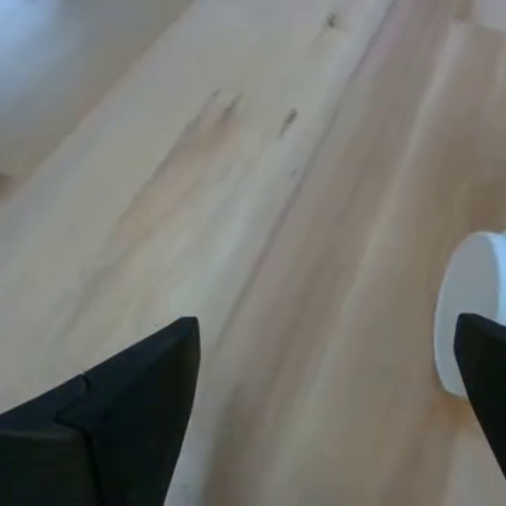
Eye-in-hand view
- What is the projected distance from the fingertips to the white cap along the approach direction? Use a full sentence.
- The white cap lies ahead of the gripper tips, along the gripper axis, by 0.013 m.
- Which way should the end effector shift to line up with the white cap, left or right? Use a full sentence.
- In this image, the white cap sits on the gripper's right.
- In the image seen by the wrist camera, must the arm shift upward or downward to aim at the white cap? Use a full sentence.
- To be aimed dead at the white cap, I should move in my camera view up.
